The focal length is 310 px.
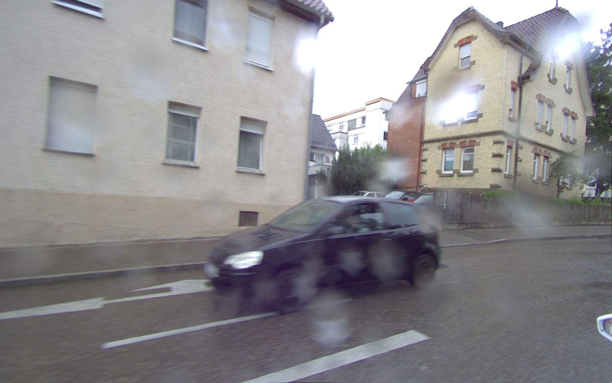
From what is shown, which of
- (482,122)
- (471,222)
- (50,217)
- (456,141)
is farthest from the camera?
(456,141)

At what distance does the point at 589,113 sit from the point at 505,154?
36.3 feet

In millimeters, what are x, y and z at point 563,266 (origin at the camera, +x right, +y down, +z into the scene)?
(5661, 1544, 6978)

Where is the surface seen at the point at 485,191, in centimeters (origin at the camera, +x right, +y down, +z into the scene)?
(874, -10, 1551)

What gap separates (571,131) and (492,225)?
1413 cm

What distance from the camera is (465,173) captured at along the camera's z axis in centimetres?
1833

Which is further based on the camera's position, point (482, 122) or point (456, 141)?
point (456, 141)

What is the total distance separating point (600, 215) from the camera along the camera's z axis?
59.5ft

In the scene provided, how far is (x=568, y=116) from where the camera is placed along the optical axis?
71.4ft

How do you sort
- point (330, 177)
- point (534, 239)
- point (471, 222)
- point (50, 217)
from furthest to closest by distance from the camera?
point (330, 177) > point (471, 222) > point (534, 239) > point (50, 217)

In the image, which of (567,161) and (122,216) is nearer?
(122,216)

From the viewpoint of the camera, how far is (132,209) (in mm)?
7519

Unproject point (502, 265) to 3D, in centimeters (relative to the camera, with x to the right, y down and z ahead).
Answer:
(423, 149, 683)

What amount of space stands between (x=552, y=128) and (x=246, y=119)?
20849 mm

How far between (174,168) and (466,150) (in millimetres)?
20057

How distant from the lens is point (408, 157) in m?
21.7

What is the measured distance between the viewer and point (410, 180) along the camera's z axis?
21.6m

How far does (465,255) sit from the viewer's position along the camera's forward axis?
797 cm

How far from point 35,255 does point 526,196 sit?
22.0 metres

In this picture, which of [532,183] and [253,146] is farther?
[532,183]

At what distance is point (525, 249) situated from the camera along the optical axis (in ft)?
29.7

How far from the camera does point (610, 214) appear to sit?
60.4 ft

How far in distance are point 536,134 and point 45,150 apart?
76.4 feet
